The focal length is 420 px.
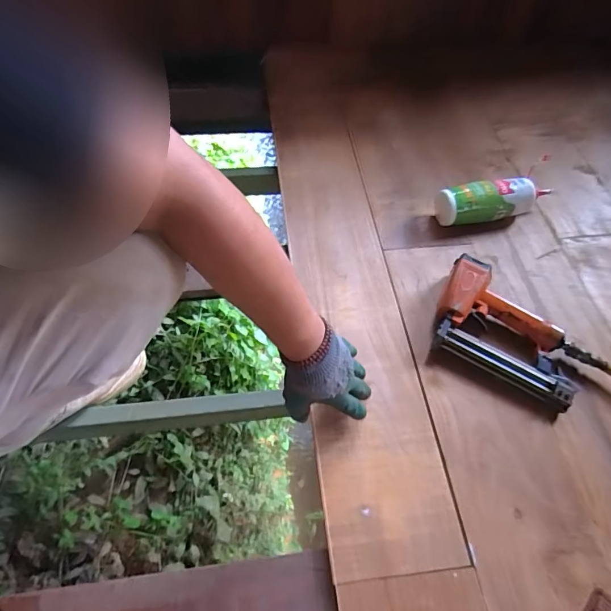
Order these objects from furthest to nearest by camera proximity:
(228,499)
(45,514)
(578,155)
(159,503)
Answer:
(228,499), (159,503), (45,514), (578,155)

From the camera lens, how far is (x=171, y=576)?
19.75 inches

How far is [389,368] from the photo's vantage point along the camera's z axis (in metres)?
0.64

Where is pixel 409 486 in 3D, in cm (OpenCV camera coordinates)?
(13.8, 23.9, 55.5)

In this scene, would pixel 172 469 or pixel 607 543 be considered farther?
pixel 172 469

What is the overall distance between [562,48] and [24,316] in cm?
130.5

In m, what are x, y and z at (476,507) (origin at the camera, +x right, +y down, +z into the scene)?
(0.222, 0.263, 0.548)

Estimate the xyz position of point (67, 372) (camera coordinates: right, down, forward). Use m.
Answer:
(-0.186, 0.053, 0.329)

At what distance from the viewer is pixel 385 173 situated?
879 mm

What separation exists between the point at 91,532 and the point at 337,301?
117.5 cm

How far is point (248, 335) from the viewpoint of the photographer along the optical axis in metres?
1.76

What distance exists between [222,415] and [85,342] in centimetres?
32.7

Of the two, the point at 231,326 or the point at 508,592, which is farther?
the point at 231,326

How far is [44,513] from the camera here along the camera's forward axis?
1.27 meters

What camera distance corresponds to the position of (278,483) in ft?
6.98

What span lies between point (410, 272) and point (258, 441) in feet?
4.59

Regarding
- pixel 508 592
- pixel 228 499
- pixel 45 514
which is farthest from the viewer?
pixel 228 499

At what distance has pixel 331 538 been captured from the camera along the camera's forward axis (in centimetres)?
51.4

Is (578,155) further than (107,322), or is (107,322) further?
(578,155)

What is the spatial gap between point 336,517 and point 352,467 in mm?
66

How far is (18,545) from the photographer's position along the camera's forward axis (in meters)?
1.25

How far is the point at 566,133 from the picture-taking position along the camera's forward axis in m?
0.96

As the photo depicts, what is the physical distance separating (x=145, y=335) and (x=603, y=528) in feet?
1.99
